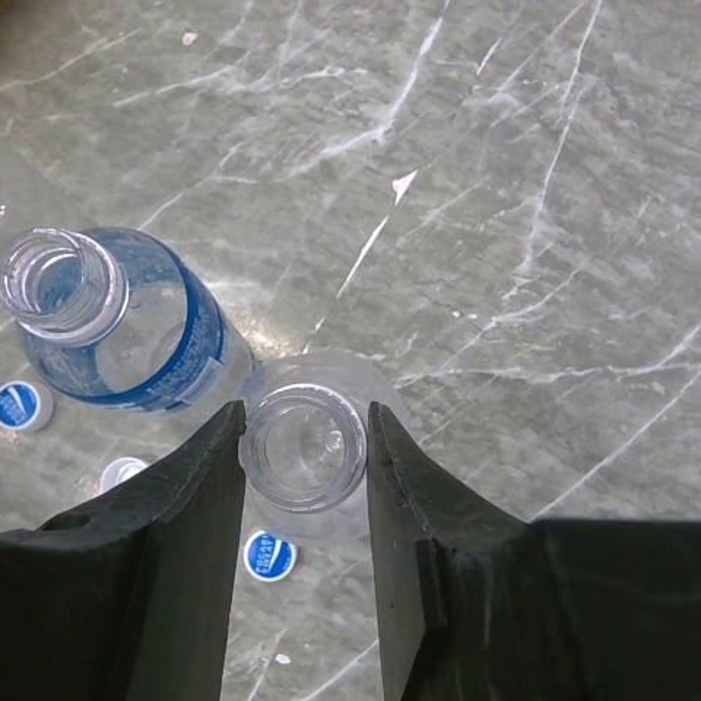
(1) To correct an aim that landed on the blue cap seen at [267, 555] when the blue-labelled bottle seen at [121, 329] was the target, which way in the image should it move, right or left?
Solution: left
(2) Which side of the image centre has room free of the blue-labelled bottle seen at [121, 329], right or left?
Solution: right
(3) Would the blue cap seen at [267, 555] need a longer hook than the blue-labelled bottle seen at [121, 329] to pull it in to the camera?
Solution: yes
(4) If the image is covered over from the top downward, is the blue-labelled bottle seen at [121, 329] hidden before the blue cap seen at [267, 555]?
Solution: yes
